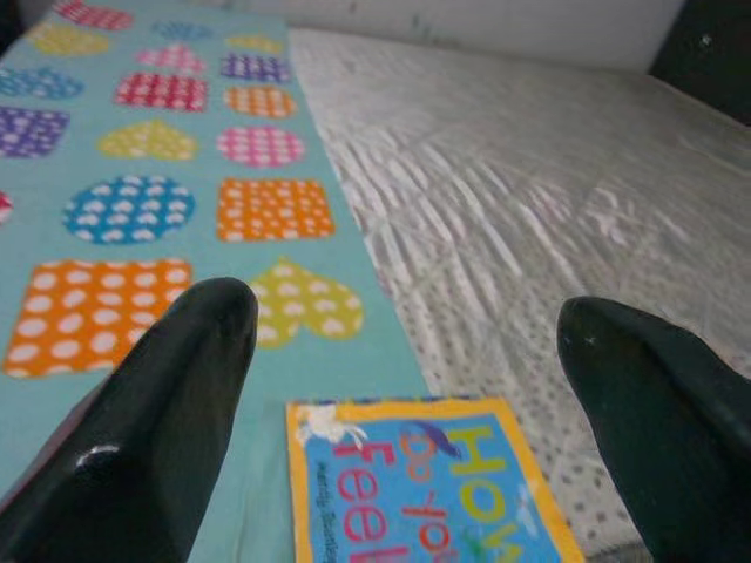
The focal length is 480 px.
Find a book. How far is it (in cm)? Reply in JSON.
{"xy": [427, 480], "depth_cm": 32.9}
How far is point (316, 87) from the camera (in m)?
0.92
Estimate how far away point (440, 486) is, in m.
0.33
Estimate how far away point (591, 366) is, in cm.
8.9
